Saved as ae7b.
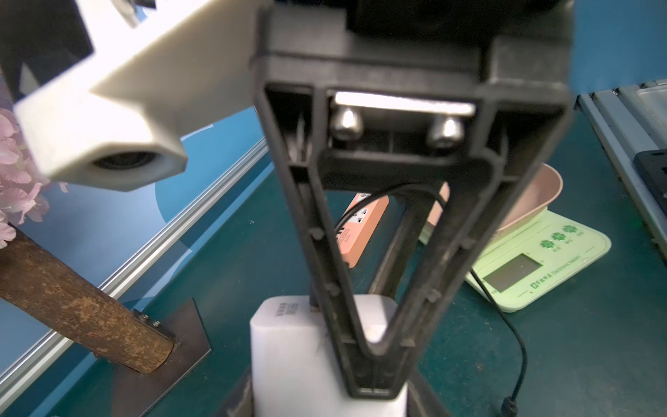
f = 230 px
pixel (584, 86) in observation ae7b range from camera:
16.6 in
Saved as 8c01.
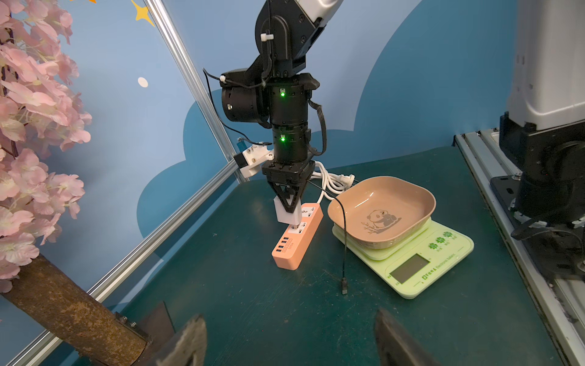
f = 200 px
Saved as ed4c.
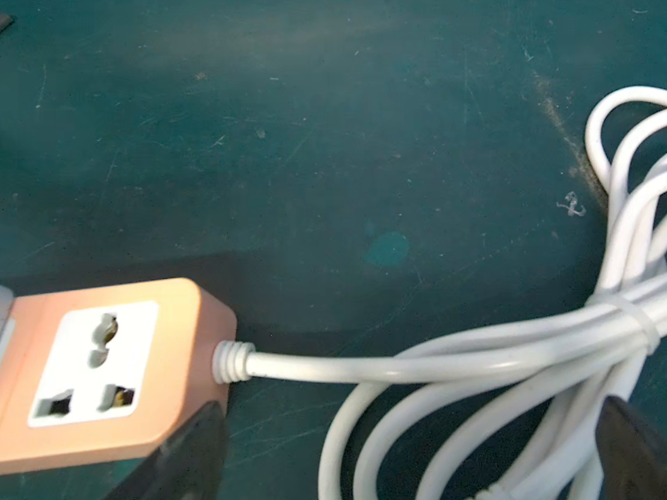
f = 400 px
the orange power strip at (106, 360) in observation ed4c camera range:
6.3 in
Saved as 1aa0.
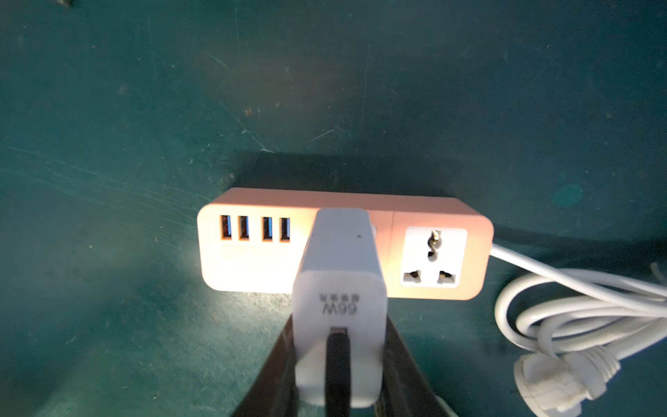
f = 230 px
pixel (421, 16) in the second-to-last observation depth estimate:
10.1 in
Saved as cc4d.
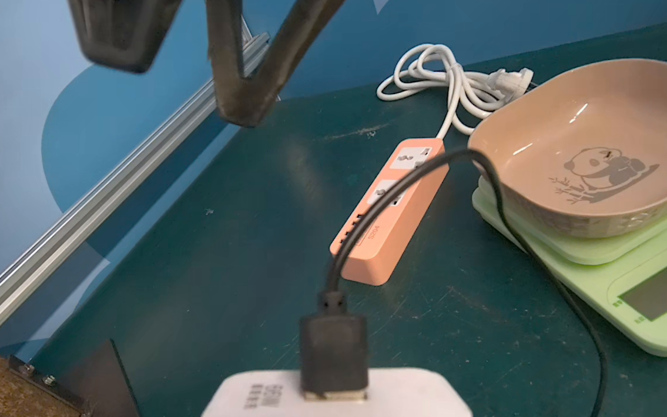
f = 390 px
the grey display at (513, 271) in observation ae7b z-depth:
9.5 in
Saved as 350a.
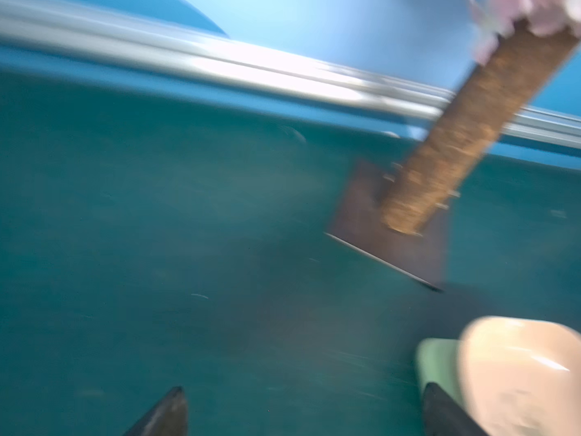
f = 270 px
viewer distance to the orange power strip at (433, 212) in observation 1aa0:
5.0 in
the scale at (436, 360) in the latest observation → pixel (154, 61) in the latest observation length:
16.0 in
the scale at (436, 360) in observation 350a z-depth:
9.2 in
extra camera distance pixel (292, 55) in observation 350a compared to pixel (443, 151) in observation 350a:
4.2 in
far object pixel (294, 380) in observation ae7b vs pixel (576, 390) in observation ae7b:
pixel (576, 390) in observation ae7b
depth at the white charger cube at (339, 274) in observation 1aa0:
2.5 in
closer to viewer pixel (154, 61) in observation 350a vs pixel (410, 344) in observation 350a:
pixel (410, 344) in observation 350a
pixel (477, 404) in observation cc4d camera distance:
8.9 in
